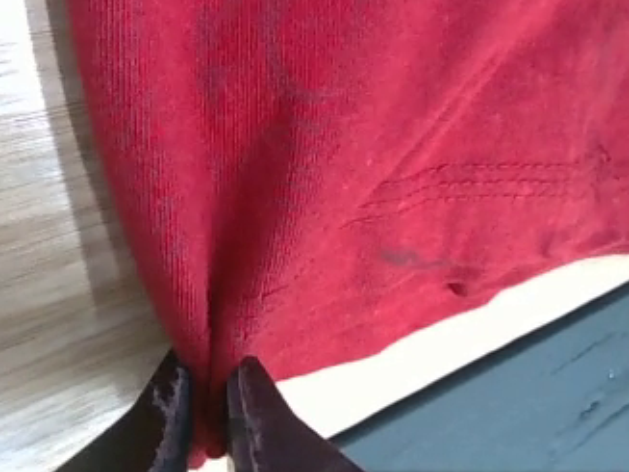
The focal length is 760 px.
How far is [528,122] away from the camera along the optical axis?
184 mm

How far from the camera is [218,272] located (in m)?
0.137

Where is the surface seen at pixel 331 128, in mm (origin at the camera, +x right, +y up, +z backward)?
(3, 19, -140)

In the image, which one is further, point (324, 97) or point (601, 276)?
point (601, 276)

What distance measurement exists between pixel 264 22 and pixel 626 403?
24.1 cm

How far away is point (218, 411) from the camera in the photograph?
142mm

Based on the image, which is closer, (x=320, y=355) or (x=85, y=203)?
(x=85, y=203)

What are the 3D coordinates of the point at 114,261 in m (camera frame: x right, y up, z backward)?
(-0.034, -0.004, -0.127)

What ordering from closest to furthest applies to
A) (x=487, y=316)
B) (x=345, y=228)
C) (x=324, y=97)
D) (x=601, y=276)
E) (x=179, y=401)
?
(x=179, y=401), (x=324, y=97), (x=345, y=228), (x=487, y=316), (x=601, y=276)

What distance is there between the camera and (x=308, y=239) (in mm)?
143

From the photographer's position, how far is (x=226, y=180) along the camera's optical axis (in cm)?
13.4

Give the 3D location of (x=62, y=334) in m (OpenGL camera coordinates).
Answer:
(-0.043, -0.017, -0.125)

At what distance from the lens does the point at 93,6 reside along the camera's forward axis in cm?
10.5

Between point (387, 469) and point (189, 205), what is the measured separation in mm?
117

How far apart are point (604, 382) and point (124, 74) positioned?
0.232m

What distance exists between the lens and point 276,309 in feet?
0.482

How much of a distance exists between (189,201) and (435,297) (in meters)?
0.083

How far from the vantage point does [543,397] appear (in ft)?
0.839

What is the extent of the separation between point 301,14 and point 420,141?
0.144 ft

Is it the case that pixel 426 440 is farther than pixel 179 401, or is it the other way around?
pixel 426 440

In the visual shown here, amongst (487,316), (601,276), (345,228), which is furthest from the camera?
(601,276)

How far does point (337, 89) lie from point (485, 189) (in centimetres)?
5.8

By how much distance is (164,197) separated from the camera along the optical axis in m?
0.121
